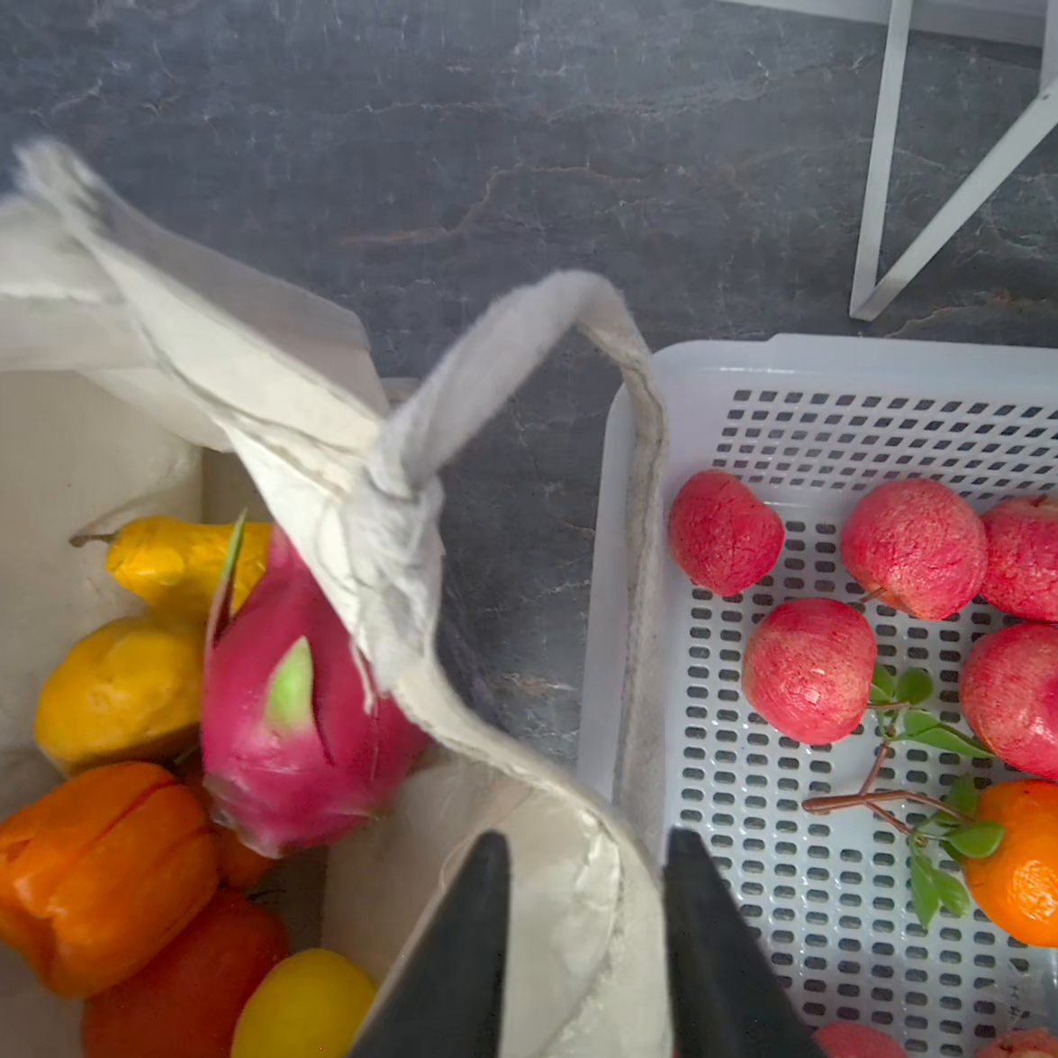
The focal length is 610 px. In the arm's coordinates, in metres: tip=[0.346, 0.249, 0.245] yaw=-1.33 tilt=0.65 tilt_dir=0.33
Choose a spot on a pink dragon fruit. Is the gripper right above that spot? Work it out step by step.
Pink dragon fruit: at (315, 745)
Where the gripper would land: (603, 738)
Gap right in the image ≈ -0.102 m
Gap up in the image ≈ -0.002 m
Image right, in the arm's axes = (cos(yaw), sin(yaw)) = (cos(-1.33), sin(-1.33)) = (0.238, -0.971)
Image up, in the arm's axes = (-sin(yaw), cos(yaw)) = (0.971, 0.238)
Move = gap right × image right + gap up × image up = -0.102 × (0.238, -0.971) + (-0.002) × (0.971, 0.238) = (-0.026, 0.099) m
Target = tip + move = (0.346, 0.249) + (-0.026, 0.099) = (0.320, 0.348) m
Distance to move = √((-0.026)² + 0.099²) = 0.102 m
Lined up (within 0.02 m)? 0.102 ≥ 0.02, so no
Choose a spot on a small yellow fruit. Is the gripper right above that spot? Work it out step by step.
Small yellow fruit: at (117, 707)
Where the gripper would land: (603, 738)
Gap right in the image ≈ -0.188 m
Gap up in the image ≈ 0.010 m
Image right, in the arm's axes = (cos(yaw), sin(yaw)) = (cos(-1.33), sin(-1.33)) = (0.238, -0.971)
Image up, in the arm's axes = (-sin(yaw), cos(yaw)) = (0.971, 0.238)
Move = gap right × image right + gap up × image up = -0.188 × (0.238, -0.971) + 0.010 × (0.971, 0.238) = (-0.035, 0.185) m
Target = tip + move = (0.346, 0.249) + (-0.035, 0.185) = (0.311, 0.434) m
Distance to move = √((-0.035)² + 0.185²) = 0.188 m
Lined up (within 0.02 m)? 0.188 ≥ 0.02, so no
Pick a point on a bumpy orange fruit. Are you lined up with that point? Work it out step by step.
Bumpy orange fruit: at (1047, 887)
Where the gripper would land: (603, 738)
Gap right in the image ≈ 0.176 m
Gap up in the image ≈ -0.060 m
Image right, in the arm's axes = (cos(yaw), sin(yaw)) = (cos(-1.33), sin(-1.33)) = (0.238, -0.971)
Image up, in the arm's axes = (-sin(yaw), cos(yaw)) = (0.971, 0.238)
Move = gap right × image right + gap up × image up = 0.176 × (0.238, -0.971) + (-0.060) × (0.971, 0.238) = (-0.016, -0.185) m
Target = tip + move = (0.346, 0.249) + (-0.016, -0.185) = (0.330, 0.064) m
Distance to move = √((-0.016)² + (-0.185)²) = 0.186 m
Lined up (within 0.02 m)? 0.186 ≥ 0.02, so no
